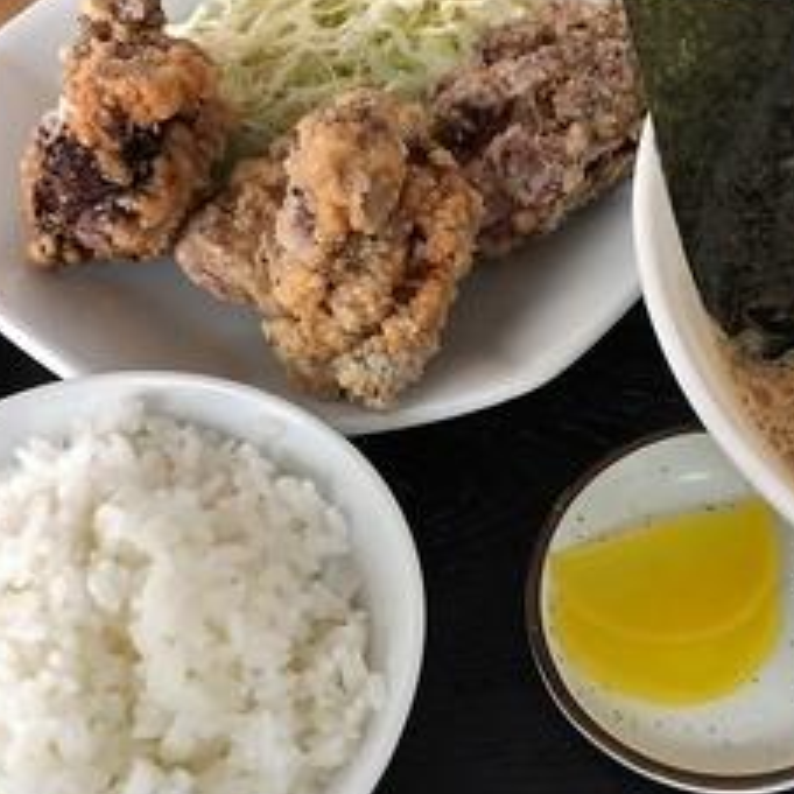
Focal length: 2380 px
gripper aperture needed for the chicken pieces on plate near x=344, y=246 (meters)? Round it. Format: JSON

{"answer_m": 0.06}

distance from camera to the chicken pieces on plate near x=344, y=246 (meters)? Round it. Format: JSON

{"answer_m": 0.52}

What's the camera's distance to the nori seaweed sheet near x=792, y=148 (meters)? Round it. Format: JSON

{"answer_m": 0.54}

